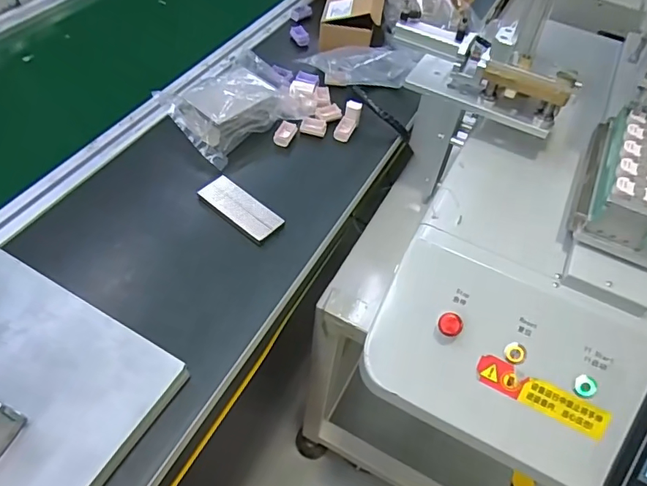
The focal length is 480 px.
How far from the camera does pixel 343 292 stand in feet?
2.166

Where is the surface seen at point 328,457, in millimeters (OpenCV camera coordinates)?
(11, 502, 1122)

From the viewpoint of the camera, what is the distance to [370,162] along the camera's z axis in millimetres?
666

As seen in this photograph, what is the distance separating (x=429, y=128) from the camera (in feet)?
2.266

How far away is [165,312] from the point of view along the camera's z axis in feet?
1.666

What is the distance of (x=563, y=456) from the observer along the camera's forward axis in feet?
1.545

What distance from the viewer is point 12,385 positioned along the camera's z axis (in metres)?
0.416

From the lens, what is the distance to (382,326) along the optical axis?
523 millimetres

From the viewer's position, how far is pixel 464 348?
0.503 metres

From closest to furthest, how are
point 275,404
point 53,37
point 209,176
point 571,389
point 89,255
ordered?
point 571,389 → point 89,255 → point 209,176 → point 53,37 → point 275,404

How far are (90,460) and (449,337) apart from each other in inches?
13.59

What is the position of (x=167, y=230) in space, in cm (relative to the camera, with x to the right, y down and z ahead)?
(-18.9, -1.5, 57.9)

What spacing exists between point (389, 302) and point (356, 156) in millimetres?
240

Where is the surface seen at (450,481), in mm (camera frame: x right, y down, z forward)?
(308, 579, 1162)

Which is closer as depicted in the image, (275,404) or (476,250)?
(476,250)

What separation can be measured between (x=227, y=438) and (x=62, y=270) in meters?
0.676

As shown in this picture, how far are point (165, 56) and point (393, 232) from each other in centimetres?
90.1

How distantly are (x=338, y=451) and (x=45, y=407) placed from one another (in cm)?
75.9

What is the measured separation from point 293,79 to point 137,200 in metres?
0.307

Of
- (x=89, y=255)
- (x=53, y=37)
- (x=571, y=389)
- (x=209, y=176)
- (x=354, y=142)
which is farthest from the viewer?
(x=53, y=37)

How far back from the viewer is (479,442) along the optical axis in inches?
19.26

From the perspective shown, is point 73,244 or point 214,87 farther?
point 214,87

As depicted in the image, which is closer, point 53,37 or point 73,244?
point 73,244
